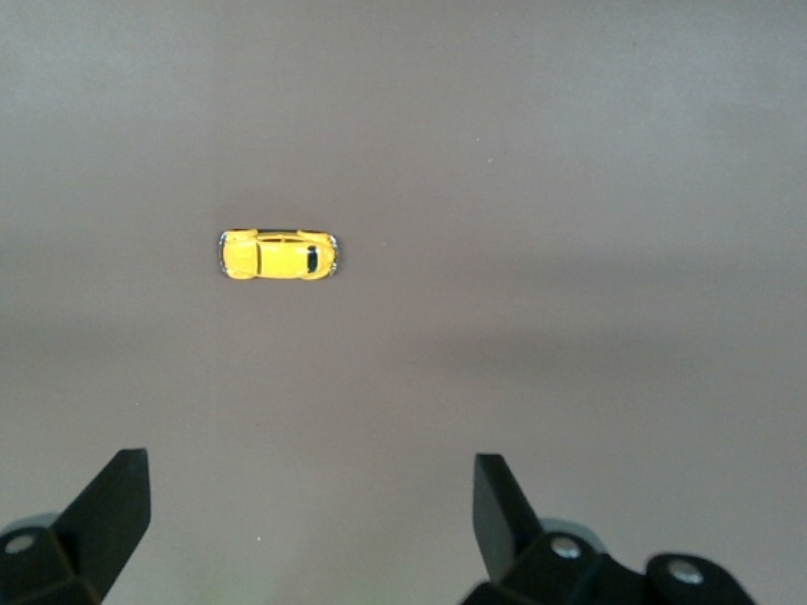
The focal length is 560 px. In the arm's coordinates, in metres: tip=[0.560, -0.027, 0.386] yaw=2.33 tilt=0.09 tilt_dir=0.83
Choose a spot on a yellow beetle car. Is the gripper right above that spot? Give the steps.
Yellow beetle car: pixel (252, 253)
Going straight down, the gripper lands at: (335, 248)
Error right in the picture ≈ -0.076 m
Error up in the picture ≈ -0.001 m
Picture right, in the arm's axes = (cos(yaw), sin(yaw)) = (cos(2.33), sin(2.33)) = (-0.688, 0.725)
Picture up, in the arm's axes = (-sin(yaw), cos(yaw)) = (-0.725, -0.688)
Move = error right × picture right + error up × picture up = -0.076 × (-0.688, 0.725) + (-0.001) × (-0.725, -0.688) = (0.053, -0.054) m
Target = tip + move = (0.560, -0.027) + (0.053, -0.054) = (0.613, -0.081) m
Length of the move = √(0.053² + (-0.054)²) = 0.076 m
Lined up (within 0.02 m)? 0.076 ≥ 0.02, so no
